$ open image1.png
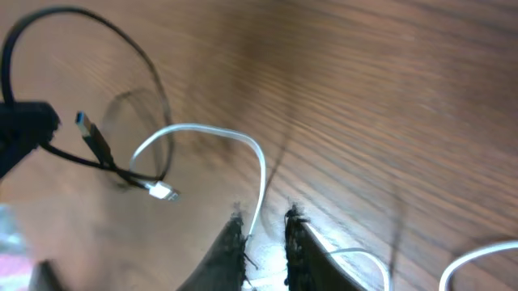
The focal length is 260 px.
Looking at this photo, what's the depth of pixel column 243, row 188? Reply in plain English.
Its depth is about 280mm.
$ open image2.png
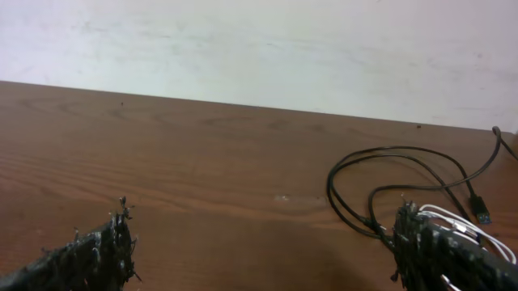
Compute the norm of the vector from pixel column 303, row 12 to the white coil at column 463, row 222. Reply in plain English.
431mm
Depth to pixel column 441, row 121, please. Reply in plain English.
Close to 590mm.
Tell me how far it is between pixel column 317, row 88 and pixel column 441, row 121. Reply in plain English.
About 294mm apart.
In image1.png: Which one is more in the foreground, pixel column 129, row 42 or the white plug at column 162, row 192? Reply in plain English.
Closer: the white plug at column 162, row 192
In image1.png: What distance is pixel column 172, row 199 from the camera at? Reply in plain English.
Somewhere near 342mm.
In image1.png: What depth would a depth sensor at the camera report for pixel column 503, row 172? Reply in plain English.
168mm, roughly.
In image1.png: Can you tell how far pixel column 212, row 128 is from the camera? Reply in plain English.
Depth: 308mm.
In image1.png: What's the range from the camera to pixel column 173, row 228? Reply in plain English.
Looks like 338mm.
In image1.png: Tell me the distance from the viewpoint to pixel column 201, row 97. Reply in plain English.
The camera is 321mm from pixel column 201, row 97.
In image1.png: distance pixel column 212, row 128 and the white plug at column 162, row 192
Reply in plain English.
I get 122mm.
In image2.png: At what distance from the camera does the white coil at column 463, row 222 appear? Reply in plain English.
334mm, roughly.
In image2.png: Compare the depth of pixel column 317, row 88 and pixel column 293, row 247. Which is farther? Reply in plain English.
The more distant is pixel column 317, row 88.
